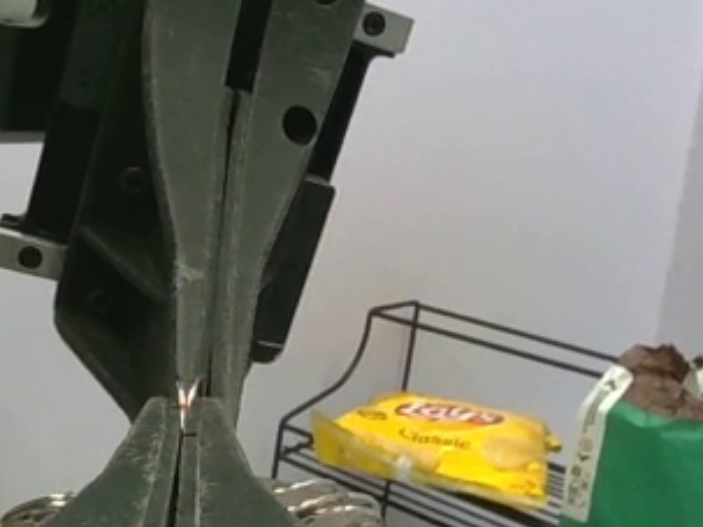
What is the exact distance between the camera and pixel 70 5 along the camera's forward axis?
297mm

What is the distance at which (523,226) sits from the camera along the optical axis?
0.91 meters

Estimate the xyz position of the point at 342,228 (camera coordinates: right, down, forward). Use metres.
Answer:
(-0.010, -0.031, 0.837)

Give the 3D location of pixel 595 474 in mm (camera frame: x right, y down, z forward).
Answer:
(150, 132, 588)

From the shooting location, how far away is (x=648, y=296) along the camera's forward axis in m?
0.98

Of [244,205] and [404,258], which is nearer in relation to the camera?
[244,205]

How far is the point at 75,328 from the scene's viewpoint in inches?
8.08

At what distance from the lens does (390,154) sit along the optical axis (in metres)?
0.84

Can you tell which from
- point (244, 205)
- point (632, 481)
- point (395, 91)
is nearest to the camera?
point (244, 205)

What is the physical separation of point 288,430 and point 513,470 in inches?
9.82

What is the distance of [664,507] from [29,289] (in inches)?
19.84

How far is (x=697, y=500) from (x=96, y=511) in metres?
0.53

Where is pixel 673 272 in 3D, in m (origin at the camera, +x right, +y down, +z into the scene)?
(0.322, 0.011, 0.974)

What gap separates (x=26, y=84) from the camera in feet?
0.97

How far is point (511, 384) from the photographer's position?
0.94 m

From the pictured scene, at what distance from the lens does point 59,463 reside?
0.78m

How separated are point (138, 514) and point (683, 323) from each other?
3.065 ft

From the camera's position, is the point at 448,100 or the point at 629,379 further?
the point at 448,100

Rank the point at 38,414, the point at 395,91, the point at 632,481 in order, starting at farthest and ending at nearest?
the point at 395,91 → the point at 38,414 → the point at 632,481

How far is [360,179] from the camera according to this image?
0.83 m

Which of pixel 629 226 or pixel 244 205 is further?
pixel 629 226

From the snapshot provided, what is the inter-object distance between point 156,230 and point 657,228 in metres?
0.83

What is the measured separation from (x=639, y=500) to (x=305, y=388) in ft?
1.16
